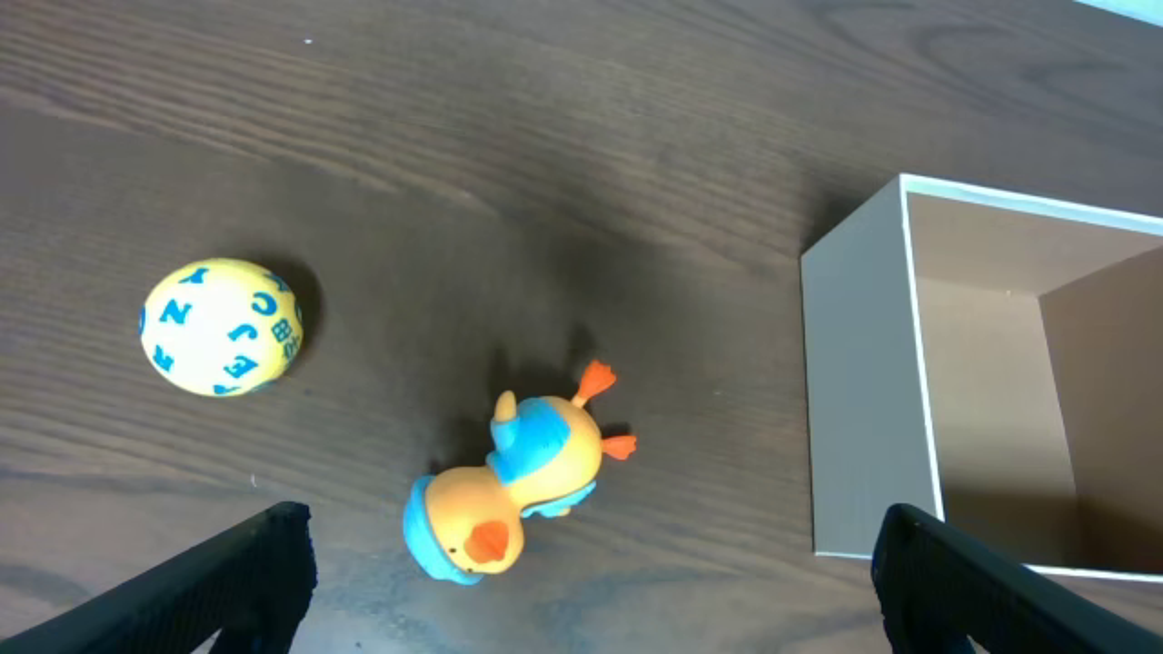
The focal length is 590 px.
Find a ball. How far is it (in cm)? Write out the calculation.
Location: (220, 324)
Opposite edges: (189, 264), (252, 389)
Span in pixels = sqrt((252 - 189)^2 + (389 - 264)^2) = 140 px
Physical span: about 6.2 cm
Distance = focal length * physical span / span in pixels = 590 * 6.2 / 140 = 26.1 cm
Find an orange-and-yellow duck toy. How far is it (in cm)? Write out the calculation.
Location: (469, 502)
Opposite edges: (421, 563), (615, 377)
Span in pixels = sqrt((615 - 421)^2 + (563 - 377)^2) = 269 px
Physical span: about 12.3 cm
Distance = focal length * physical span / span in pixels = 590 * 12.3 / 269 = 27.0 cm
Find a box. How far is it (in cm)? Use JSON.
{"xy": [984, 289], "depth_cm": 40.3}
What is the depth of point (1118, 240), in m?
0.33
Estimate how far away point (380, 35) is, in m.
0.39
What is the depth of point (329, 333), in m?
0.32
